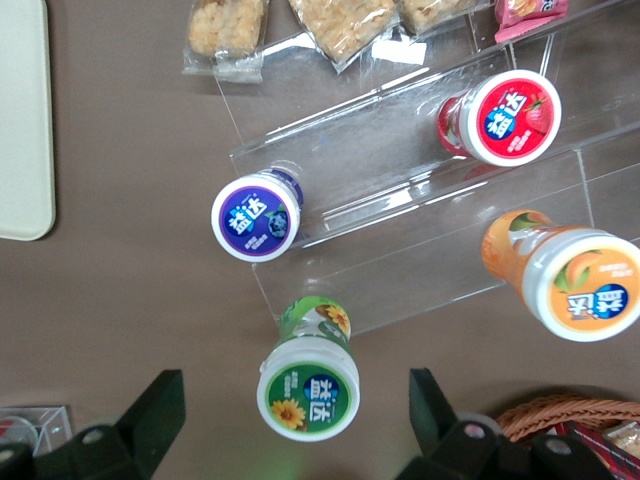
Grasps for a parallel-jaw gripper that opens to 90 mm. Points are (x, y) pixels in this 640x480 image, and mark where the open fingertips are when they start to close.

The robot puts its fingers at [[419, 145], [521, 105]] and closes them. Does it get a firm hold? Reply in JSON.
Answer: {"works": false, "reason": "finger_hits_object"}

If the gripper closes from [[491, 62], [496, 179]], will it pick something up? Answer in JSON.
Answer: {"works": true}

